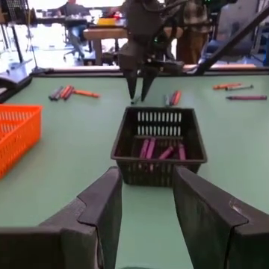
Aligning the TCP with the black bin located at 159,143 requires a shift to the right.
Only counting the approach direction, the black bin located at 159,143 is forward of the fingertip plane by 28.7 centimetres.
